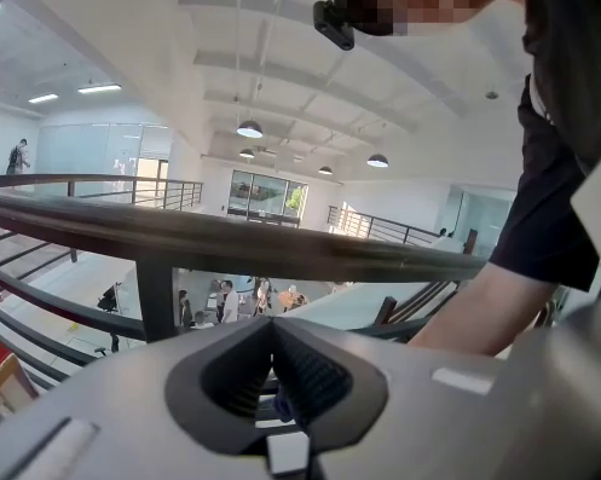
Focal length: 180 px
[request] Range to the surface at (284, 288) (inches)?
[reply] 287.9 inches.
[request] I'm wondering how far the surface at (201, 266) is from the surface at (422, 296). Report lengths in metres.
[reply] 3.656 metres.
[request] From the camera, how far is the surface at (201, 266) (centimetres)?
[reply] 22.0 centimetres.
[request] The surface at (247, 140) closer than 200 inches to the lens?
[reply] No.
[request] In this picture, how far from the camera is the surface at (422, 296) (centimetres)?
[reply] 291.7 centimetres.
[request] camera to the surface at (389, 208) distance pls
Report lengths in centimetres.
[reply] 516.9 centimetres.
